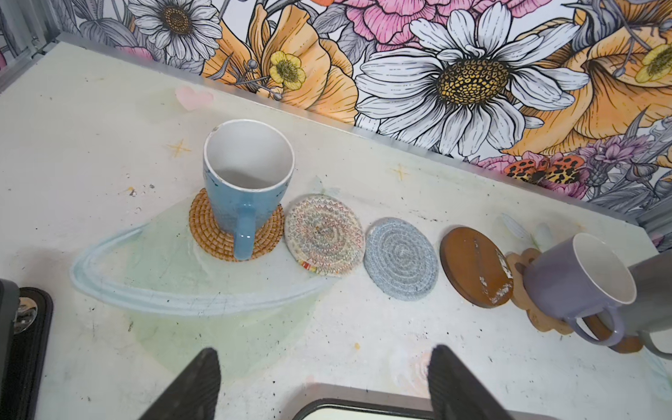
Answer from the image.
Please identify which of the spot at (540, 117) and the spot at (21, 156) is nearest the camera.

The spot at (21, 156) is nearer the lens.

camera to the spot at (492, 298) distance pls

Estimated at 41.6 cm.

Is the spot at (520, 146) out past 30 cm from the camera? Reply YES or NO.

YES.

